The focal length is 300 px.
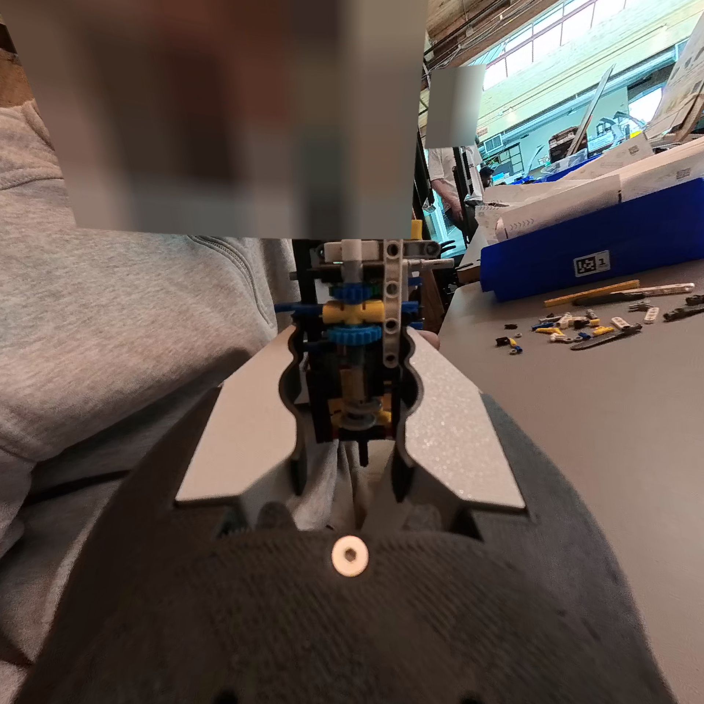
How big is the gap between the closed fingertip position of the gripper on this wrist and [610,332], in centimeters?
32.0

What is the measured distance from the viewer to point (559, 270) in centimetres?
45.7

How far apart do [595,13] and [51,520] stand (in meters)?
7.28

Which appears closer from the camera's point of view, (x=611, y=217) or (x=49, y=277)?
(x=49, y=277)

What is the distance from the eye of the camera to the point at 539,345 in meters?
0.35

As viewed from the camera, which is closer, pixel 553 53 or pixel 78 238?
pixel 78 238

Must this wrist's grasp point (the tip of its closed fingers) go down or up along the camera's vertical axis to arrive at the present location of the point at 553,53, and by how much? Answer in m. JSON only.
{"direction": "up", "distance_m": 4.539}

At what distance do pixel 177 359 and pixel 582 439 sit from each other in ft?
0.95

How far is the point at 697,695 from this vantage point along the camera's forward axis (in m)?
0.10

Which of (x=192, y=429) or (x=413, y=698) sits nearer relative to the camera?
(x=413, y=698)

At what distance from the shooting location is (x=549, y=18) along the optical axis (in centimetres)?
439.7

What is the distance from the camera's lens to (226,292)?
25.2 cm

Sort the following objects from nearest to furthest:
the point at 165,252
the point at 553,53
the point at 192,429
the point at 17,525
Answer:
the point at 192,429, the point at 17,525, the point at 165,252, the point at 553,53

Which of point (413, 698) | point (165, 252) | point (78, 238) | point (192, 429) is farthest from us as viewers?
point (165, 252)

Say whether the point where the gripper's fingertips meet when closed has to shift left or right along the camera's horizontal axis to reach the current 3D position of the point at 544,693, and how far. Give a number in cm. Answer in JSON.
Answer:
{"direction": "right", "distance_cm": 2.4}

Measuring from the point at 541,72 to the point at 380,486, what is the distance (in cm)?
693.4

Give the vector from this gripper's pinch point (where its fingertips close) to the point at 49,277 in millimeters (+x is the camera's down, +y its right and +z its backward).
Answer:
(-29, -177, -20)

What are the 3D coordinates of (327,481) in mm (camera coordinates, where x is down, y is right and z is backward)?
(110, -20, -252)

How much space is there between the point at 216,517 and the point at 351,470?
0.25m

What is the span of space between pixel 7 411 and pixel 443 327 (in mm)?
507

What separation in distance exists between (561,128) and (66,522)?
6812 mm

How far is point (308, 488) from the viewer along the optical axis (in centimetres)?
24.3

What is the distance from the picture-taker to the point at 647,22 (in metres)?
4.02

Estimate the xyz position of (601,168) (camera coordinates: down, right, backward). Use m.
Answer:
(-0.329, 0.446, -0.528)

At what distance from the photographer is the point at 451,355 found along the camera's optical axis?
409mm

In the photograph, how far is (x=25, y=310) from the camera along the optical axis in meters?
0.16

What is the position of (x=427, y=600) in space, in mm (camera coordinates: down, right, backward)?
(38, 12, -45)
